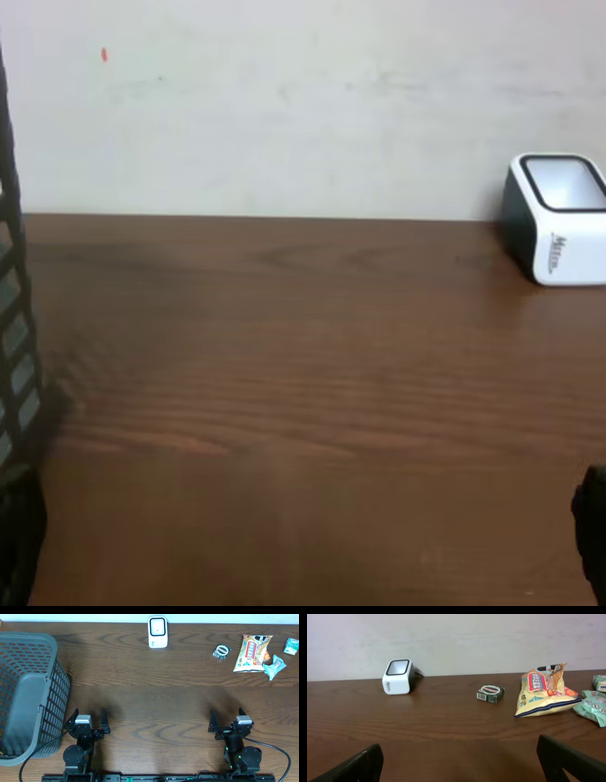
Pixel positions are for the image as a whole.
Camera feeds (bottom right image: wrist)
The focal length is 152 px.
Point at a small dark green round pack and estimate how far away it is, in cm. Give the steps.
Location: (490, 693)
Endpoints: (477, 690), (502, 696)
Apparent span = √((502 - 477)² + (696 - 690)²) = 26 px
True span ≈ 7.1 cm
Depth = focal length · true span / apparent span = 152 · 7.1 / 26 = 41.5 cm
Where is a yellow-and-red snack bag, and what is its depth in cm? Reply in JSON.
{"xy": [543, 690], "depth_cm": 37.3}
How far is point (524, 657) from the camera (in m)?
0.57
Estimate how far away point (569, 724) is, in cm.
34.0
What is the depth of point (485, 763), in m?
0.27
